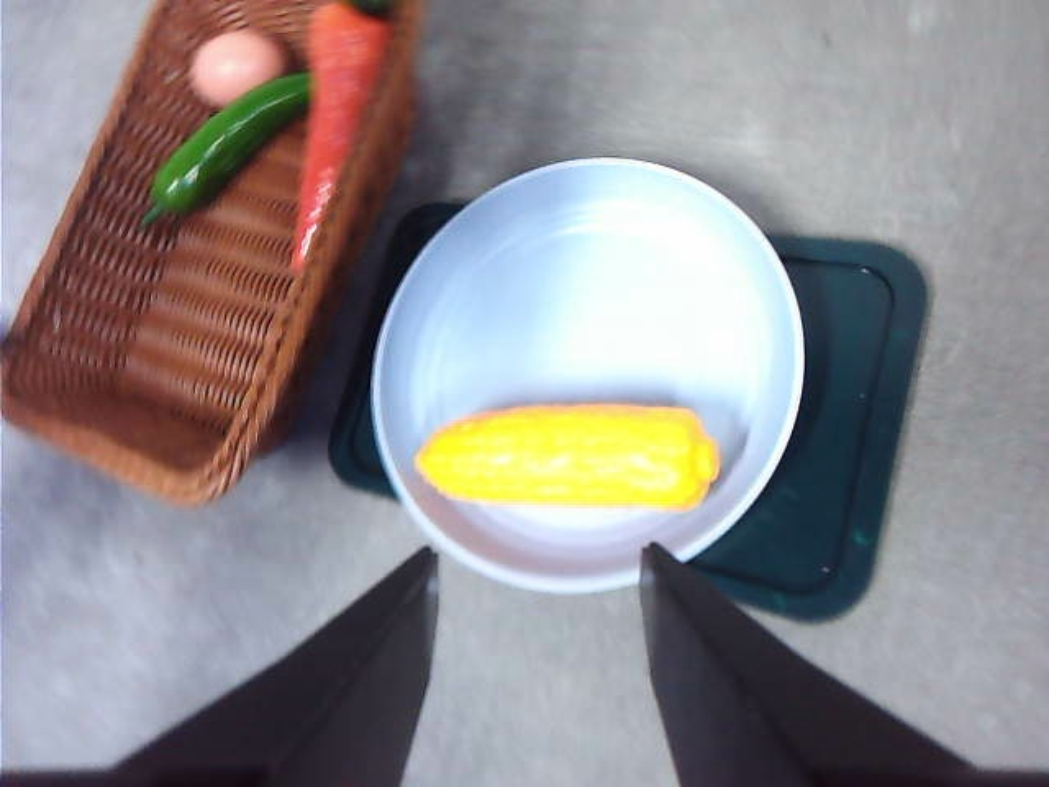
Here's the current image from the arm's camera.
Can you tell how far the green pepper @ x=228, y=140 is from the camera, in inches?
16.7 inches.
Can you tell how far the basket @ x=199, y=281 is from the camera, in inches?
17.6 inches.
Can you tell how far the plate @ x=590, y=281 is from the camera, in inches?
14.3 inches.
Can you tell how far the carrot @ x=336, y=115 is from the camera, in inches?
14.6 inches.
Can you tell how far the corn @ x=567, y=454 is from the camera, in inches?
11.8 inches.
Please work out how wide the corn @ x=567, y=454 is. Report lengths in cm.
4.3 centimeters.
